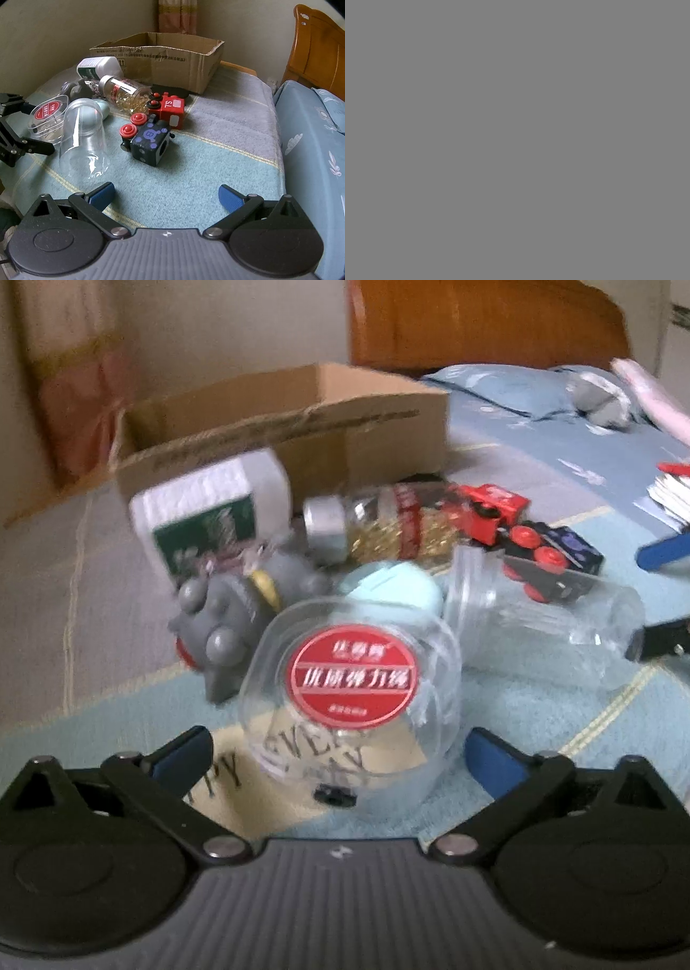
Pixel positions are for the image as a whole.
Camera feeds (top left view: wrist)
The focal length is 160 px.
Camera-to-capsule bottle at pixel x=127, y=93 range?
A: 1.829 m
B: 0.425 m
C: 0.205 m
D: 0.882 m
C
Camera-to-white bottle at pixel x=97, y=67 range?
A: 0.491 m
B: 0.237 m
B
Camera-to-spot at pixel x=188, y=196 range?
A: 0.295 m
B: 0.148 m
B
